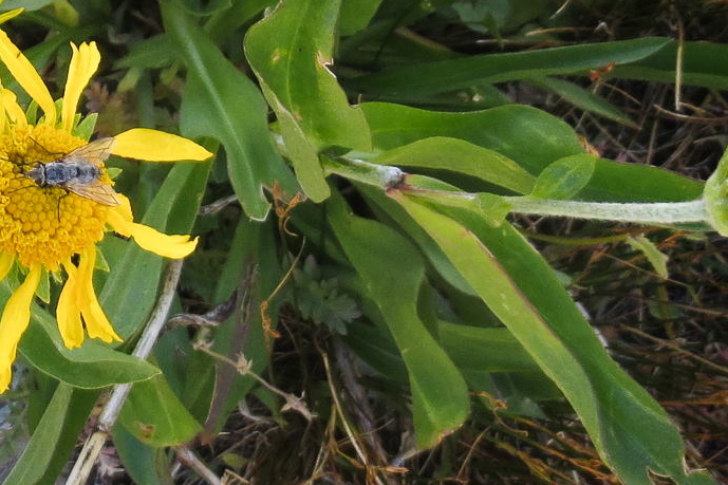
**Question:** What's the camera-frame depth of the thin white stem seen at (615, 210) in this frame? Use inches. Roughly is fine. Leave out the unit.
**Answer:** 5

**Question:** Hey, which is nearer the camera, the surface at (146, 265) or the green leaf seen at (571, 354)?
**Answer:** green leaf seen at (571, 354)

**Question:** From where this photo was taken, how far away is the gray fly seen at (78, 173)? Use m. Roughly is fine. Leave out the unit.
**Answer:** 0.15

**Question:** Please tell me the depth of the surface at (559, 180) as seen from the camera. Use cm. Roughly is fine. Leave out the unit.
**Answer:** 14

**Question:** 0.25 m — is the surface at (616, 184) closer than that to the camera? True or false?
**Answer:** true

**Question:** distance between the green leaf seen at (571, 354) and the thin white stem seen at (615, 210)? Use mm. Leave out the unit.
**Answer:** 29

